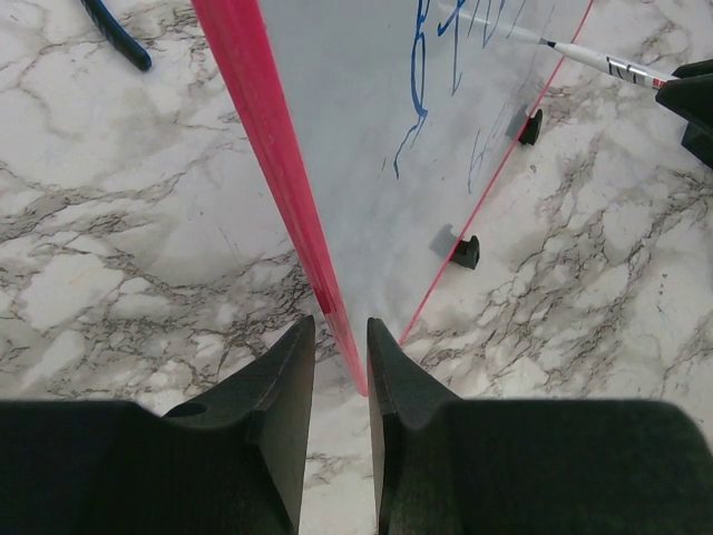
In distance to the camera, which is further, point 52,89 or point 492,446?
point 52,89

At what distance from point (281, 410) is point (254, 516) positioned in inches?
0.72

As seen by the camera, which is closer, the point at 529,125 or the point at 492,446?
the point at 492,446

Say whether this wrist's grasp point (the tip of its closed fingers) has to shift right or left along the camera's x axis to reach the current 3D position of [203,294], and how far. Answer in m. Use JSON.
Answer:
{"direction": "left", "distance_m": 0.100}

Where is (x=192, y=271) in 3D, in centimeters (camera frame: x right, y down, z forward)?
(-11.4, -0.1, 29.7)

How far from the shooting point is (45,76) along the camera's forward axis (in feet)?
0.978

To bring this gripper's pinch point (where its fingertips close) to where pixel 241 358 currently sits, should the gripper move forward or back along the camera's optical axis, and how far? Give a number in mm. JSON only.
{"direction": "forward", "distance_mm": 144}

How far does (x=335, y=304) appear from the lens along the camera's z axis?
5.34 inches

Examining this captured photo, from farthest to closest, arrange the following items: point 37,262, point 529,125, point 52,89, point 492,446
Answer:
1. point 529,125
2. point 52,89
3. point 37,262
4. point 492,446

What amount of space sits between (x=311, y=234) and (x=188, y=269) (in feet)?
0.743

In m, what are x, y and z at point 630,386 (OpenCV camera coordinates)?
(0.235, 0.098, 0.376)

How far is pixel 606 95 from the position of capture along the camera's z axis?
447 mm

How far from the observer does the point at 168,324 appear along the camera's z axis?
28.5 centimetres

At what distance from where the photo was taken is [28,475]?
0.100 ft

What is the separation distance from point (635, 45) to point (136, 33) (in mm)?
502

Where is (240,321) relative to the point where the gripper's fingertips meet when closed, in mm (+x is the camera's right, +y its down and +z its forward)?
(-75, 14, 149)

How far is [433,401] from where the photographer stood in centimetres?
8.0

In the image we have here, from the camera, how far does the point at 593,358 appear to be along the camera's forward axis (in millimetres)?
371

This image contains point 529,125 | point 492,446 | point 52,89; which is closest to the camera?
point 492,446

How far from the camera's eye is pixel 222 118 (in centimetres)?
32.6

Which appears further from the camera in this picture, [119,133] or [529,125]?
[529,125]

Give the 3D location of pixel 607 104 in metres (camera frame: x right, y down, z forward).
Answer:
(0.255, -0.174, 0.444)

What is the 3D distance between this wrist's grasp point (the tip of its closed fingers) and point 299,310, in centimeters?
16.6

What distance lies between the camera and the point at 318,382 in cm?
30.4

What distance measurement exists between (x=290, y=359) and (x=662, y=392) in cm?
40.9

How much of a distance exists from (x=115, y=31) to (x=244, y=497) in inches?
13.84

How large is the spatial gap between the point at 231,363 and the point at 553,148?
1.128 ft
